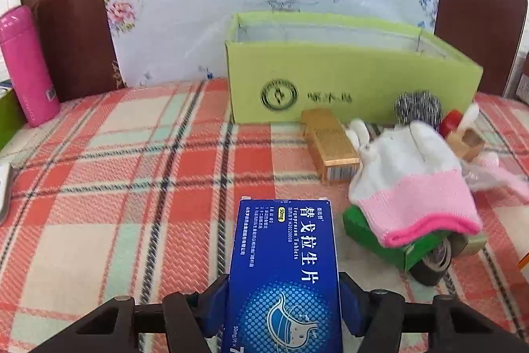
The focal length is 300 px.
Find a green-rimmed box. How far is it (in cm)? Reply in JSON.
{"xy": [290, 62], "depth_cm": 24.1}
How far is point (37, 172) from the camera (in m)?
0.236
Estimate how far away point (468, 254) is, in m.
0.190
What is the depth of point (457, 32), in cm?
35.2
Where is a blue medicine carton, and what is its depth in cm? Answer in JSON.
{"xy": [284, 305], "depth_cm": 12.7}
